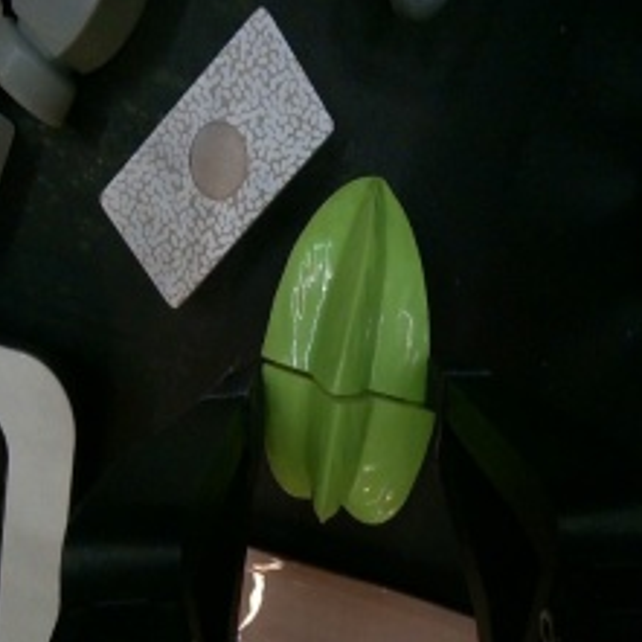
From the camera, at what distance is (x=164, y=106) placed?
16.7cm

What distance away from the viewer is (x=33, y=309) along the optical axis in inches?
6.84

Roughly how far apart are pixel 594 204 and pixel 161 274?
0.544 feet

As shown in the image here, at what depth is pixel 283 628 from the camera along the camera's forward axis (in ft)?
0.628

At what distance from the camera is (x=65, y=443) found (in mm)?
149

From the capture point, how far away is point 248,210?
152 millimetres

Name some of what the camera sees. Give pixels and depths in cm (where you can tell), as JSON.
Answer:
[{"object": "green starfruit", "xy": [355, 341]}, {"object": "speckled card", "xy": [213, 158], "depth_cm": 15.0}]

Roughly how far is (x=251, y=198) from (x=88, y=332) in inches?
3.10

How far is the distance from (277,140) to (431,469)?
4.56 inches

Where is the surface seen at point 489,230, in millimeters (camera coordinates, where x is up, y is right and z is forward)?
(27, 66, 179)

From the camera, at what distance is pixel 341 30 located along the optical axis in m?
0.167

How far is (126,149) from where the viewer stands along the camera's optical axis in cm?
16.8

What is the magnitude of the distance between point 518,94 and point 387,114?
5.1cm

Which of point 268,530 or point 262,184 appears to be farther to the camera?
point 268,530

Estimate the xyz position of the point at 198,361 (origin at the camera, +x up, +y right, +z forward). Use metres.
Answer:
(-0.012, -0.048, 0.179)

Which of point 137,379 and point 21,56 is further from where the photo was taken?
point 137,379

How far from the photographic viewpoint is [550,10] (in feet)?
0.557
